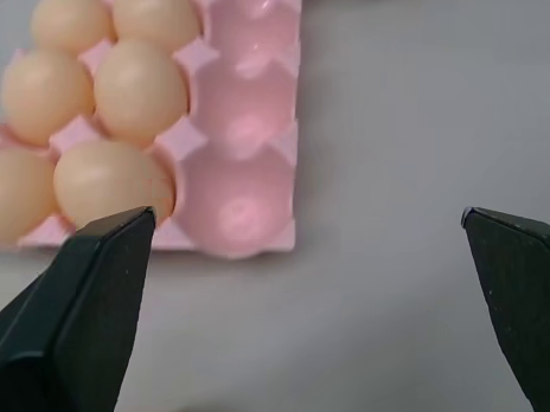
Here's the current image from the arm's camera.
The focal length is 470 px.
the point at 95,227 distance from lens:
8.3 cm
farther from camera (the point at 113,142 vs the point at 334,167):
The point at 334,167
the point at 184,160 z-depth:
18.2 cm
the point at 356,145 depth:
21.3 cm
